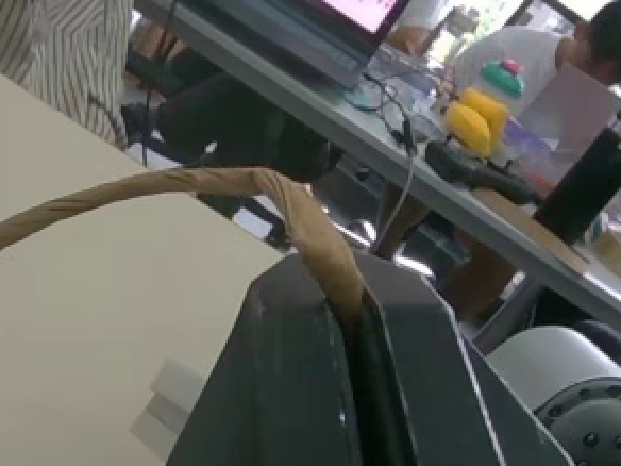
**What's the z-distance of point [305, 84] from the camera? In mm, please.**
1272 mm

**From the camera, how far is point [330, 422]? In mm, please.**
65 mm

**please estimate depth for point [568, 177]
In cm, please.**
125.9 cm

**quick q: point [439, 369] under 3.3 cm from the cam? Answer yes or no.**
No

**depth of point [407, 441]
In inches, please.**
2.5 in

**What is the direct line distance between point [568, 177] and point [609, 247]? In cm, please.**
12.6 cm

